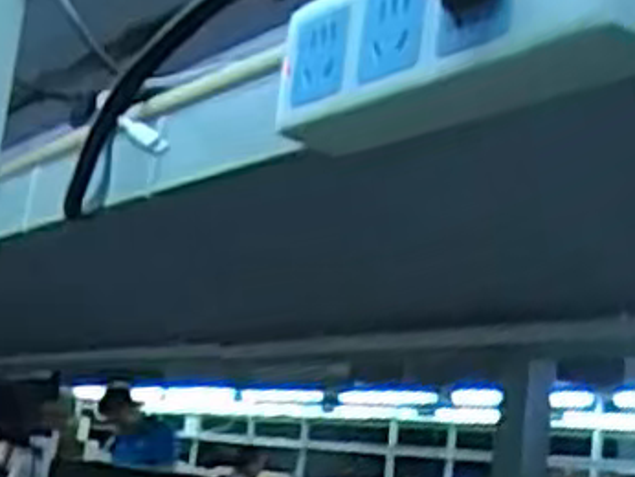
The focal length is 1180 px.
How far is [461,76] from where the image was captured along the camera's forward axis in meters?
0.360

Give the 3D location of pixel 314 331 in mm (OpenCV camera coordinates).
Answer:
(-3, 100, 1272)

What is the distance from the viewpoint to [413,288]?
0.994 m

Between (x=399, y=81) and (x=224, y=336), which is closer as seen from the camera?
(x=399, y=81)

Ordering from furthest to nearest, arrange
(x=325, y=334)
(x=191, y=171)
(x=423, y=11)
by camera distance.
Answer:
(x=325, y=334) → (x=191, y=171) → (x=423, y=11)

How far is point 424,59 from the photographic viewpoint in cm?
37.7

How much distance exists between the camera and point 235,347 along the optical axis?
4.595ft

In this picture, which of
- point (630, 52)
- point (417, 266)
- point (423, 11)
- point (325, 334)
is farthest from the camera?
point (325, 334)

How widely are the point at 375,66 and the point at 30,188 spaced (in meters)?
0.450

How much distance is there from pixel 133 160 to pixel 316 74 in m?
0.187

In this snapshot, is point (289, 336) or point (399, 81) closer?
point (399, 81)

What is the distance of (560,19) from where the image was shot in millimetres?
322

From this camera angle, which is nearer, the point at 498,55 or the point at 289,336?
the point at 498,55

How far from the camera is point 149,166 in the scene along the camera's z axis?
1.875 ft

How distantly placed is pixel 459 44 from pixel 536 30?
0.034 meters

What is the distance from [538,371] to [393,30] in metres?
0.735

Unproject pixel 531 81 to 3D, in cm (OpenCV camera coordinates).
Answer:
(6.5, -4.8, 35.9)

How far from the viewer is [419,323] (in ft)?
3.547

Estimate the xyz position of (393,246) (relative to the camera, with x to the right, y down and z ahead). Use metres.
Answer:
(0.058, 0.006, 0.890)

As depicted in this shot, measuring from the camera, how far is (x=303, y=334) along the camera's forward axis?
129.4cm

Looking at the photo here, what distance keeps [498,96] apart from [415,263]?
1.856 feet

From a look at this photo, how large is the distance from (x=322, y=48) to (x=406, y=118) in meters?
0.050

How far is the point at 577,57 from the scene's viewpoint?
0.337 meters
